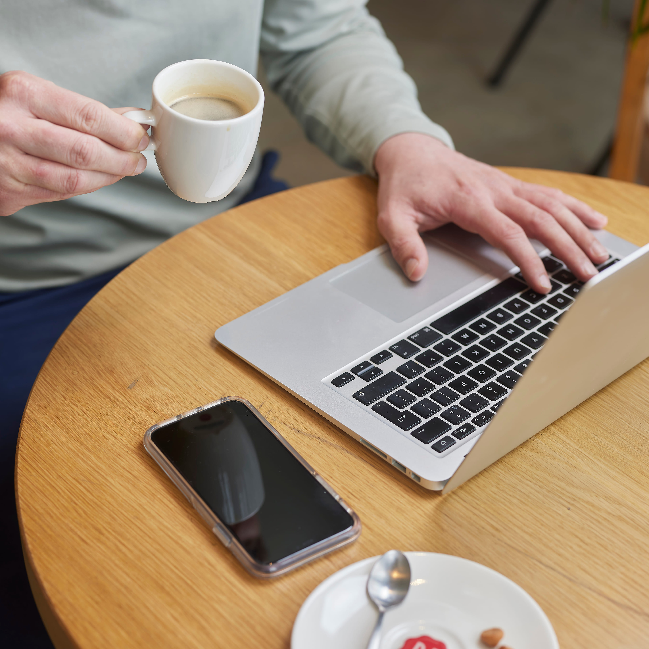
### How big is the shift key near column 379, row 388 along its longest side? Give it in m.
0.041 m

### Would you mind estimating how wide the clear phone case near column 224, row 529 is? Give it in m.
0.082 m

### Can you estimate how long the smartphone near column 251, row 486 is? Give it in m.
0.149 m

### What's the z-distance of the clear phone case near column 224, row 529 from the camera? Give it in m.
0.686 m

### Which is further into the scene, the black keyboard key near column 478, row 305 or the white ceramic mug near column 202, row 141?
the black keyboard key

### How much is the distance from the white ceramic mug near column 202, row 141 to the smartphone near column 251, row 486? Give it in m.
0.255 m

### I need the length of the clear phone case near column 224, row 529. Give it in m.
0.148 m

### Calculate the distance from the laptop keyboard near column 461, row 360 to the black keyboard key near column 478, row 305. Give it in m.
0.080 m

